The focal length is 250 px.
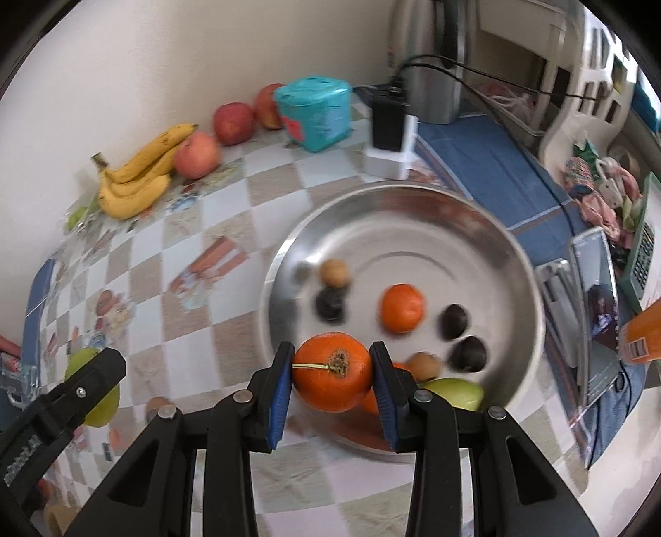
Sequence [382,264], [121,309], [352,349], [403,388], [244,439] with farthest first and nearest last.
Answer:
[121,309]
[382,264]
[352,349]
[403,388]
[244,439]

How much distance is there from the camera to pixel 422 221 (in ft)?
0.753

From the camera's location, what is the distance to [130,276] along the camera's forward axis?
0.270 meters

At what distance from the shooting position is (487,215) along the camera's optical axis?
19.4cm

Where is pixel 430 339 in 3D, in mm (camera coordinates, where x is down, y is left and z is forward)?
(46, -83, 193)

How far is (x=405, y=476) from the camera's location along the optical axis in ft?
0.490

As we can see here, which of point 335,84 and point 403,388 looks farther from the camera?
point 335,84

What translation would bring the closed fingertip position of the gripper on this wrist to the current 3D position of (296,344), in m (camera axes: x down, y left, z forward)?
(0.012, 0.028, 0.069)

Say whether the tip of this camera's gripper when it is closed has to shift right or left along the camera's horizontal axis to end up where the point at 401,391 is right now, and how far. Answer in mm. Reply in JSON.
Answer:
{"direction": "right", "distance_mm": 24}

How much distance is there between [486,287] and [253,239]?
0.237 metres

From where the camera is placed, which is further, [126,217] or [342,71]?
[342,71]

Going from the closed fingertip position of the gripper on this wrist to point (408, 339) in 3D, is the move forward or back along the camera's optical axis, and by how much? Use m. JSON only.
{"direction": "forward", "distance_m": 0.067}

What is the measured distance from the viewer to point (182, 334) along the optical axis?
0.225m

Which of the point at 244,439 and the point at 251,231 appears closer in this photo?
the point at 244,439

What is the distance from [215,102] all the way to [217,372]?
1.446ft

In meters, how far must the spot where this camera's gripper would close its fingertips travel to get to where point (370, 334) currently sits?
0.080

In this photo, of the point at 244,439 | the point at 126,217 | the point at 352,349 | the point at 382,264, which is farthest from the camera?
the point at 126,217

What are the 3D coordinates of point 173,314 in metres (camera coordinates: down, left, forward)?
(0.033, 0.168, 0.236)

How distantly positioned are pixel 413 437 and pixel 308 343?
62 millimetres

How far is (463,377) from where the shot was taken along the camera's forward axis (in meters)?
0.175

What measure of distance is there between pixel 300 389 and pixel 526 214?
12.11 inches

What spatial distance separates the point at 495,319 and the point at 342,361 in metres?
0.164

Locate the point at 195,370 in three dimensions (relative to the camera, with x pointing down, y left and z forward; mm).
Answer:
(83, 128, 209)

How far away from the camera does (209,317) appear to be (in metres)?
0.229

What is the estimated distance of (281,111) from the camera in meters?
0.269

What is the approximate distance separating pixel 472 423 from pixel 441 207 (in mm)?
201

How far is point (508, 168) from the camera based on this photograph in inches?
10.22
